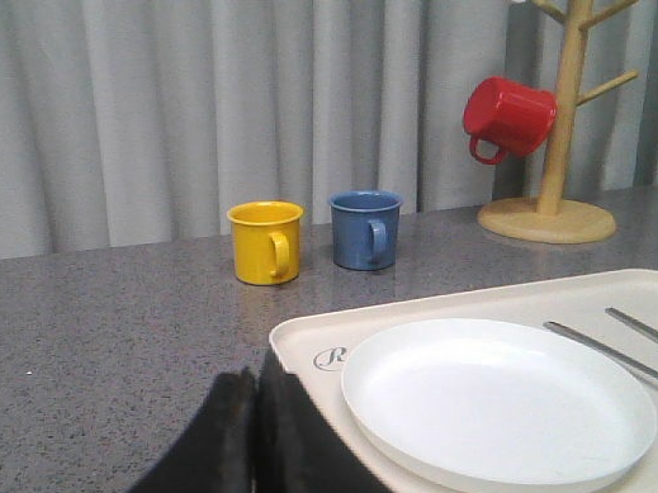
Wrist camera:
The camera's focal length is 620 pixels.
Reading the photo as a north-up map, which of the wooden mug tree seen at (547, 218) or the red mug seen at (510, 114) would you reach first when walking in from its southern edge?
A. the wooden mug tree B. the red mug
A
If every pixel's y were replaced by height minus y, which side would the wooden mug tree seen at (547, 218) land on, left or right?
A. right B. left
A
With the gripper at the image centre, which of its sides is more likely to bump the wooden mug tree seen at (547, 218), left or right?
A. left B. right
B
